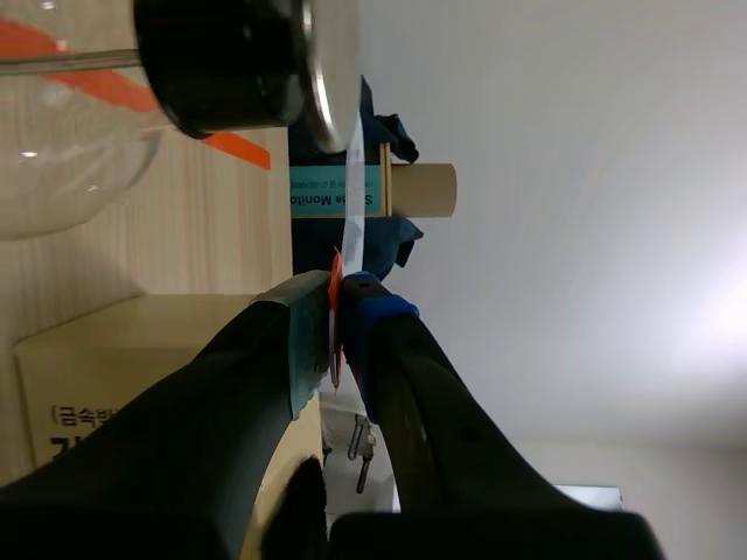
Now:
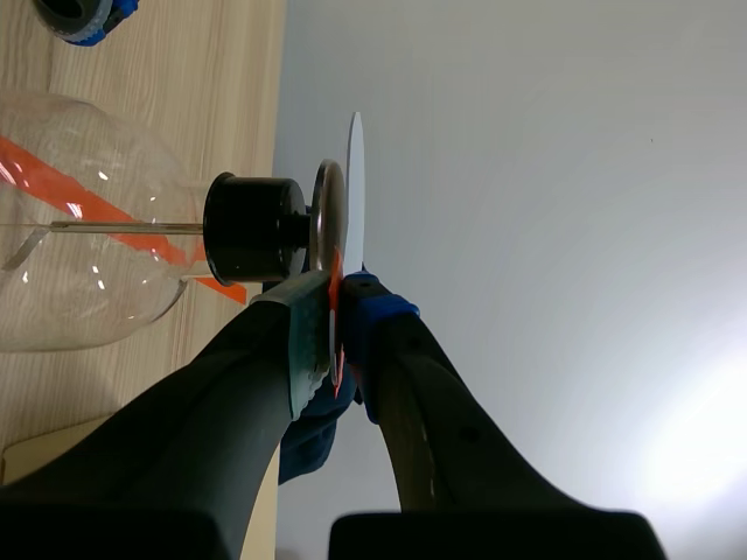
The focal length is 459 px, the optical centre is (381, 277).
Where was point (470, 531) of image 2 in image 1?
on the gripper
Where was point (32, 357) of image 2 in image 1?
[16, 244]
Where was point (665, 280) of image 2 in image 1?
out of view
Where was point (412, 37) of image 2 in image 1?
out of view
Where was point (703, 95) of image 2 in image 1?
out of view
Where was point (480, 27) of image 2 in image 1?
out of view
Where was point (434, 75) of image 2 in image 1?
out of view
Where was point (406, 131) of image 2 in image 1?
out of view
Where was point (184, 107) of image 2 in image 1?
out of view
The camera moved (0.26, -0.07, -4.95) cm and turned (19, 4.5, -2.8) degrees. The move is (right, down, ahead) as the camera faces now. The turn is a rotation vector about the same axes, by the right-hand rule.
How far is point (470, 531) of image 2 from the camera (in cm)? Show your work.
Same point in image 1: it moves with the camera, so can't triangulate
Estimated depth ≈ 4.2 cm
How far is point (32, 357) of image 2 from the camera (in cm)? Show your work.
Same point in image 1: (16, 244)
Lens distortion: small
Without the rotation = (16, 244) rotated by (-19, -4.5, 2.8) degrees = (-59, 381)
Shift in x = -59 - 32 = -91 px
Pixels from centre = -59 - 381 = -440 px
Depth = (focal length * move right - pixels from centre * move ahead) / shift = (459 * 0.26 - (-440) * (-4.95)) / (-91) = (119.34 - 2178) / (-91) = -2058.66 / (-91) = 22.6 cm
